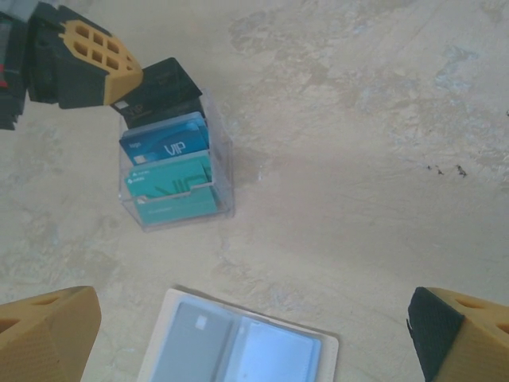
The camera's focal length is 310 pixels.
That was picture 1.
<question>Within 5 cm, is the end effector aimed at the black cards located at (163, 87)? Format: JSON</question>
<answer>{"value": false}</answer>
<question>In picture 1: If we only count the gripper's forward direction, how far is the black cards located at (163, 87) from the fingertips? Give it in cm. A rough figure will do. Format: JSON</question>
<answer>{"value_cm": 24}</answer>
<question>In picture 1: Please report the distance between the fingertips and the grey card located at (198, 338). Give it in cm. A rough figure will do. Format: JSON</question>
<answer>{"value_cm": 21}</answer>
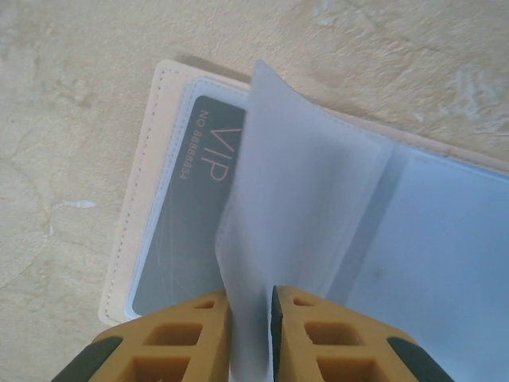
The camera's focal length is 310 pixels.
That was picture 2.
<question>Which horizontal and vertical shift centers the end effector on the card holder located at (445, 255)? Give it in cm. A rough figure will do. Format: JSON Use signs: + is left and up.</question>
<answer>{"left_cm": -6, "up_cm": 1}</answer>
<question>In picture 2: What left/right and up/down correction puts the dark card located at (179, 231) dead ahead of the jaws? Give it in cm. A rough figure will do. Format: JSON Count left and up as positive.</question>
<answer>{"left_cm": 3, "up_cm": 1}</answer>
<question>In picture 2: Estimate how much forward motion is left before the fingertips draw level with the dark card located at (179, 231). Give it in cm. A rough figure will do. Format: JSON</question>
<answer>{"value_cm": 3}</answer>
